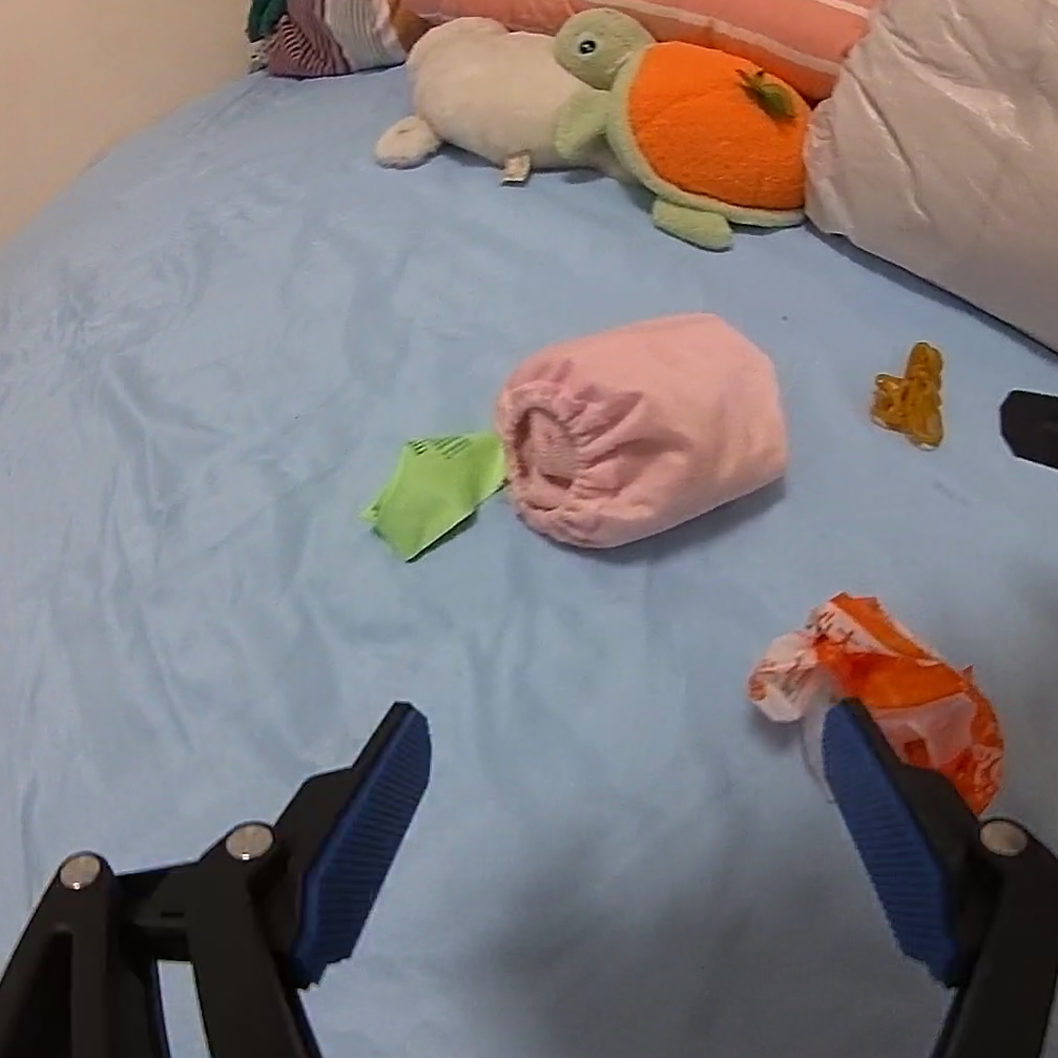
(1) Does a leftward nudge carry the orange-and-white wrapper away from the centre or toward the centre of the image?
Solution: toward the centre
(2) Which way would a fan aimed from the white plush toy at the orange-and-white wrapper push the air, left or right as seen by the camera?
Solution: right
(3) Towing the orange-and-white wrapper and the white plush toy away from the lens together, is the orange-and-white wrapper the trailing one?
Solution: yes
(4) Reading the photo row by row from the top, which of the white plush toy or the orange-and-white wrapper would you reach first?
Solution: the white plush toy
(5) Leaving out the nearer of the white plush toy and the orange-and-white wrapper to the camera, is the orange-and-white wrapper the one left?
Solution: no
